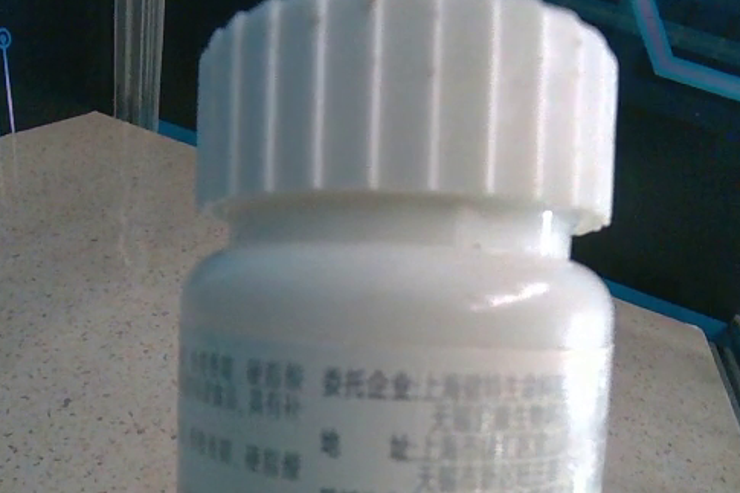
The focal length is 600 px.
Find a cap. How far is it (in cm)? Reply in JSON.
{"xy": [429, 86], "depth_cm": 5.2}
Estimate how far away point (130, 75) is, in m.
0.680
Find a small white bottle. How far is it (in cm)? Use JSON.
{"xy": [398, 336], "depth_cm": 5.1}
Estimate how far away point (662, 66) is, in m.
0.548
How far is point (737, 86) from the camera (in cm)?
53.8
